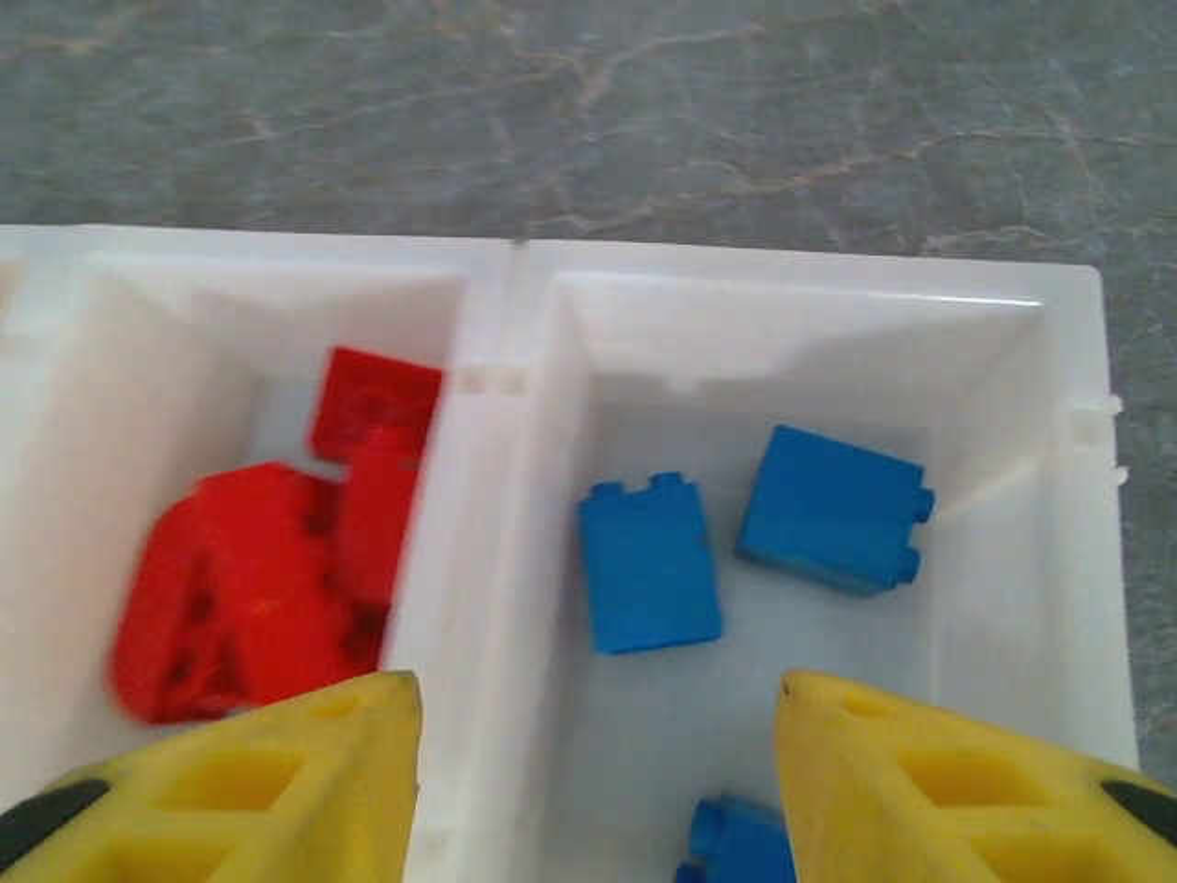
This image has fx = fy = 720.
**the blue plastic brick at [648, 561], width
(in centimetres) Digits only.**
3.2

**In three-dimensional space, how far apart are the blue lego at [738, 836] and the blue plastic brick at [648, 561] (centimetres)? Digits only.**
6.4

